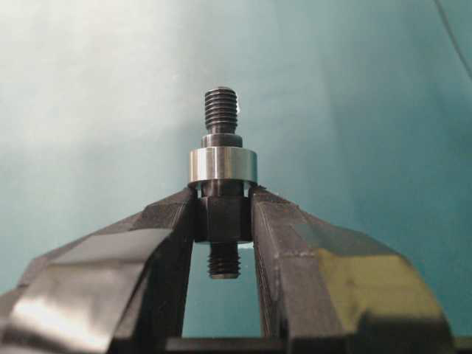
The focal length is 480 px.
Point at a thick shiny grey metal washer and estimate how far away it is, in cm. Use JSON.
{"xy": [215, 162], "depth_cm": 15.6}
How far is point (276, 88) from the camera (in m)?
0.290
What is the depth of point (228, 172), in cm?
15.6
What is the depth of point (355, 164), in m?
0.259
